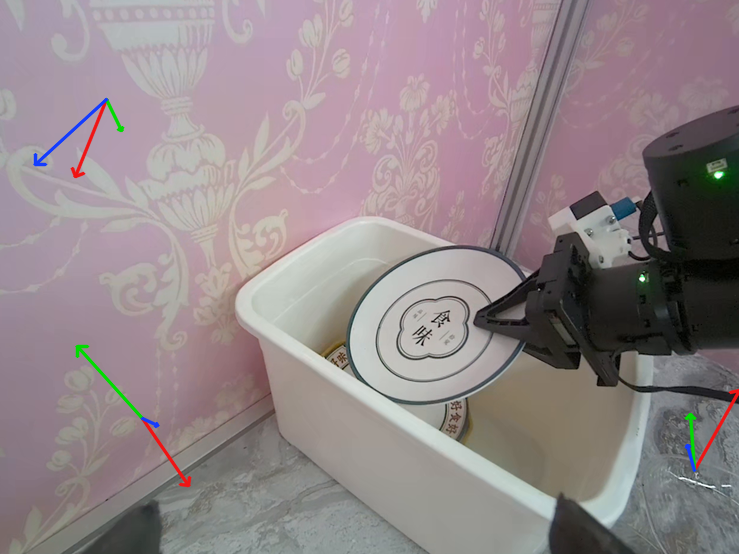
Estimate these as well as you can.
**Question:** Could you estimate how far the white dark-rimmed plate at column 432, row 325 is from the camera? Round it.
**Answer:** 39 centimeters

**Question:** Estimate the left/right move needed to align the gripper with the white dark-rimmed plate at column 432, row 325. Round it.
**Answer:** right 8 centimeters

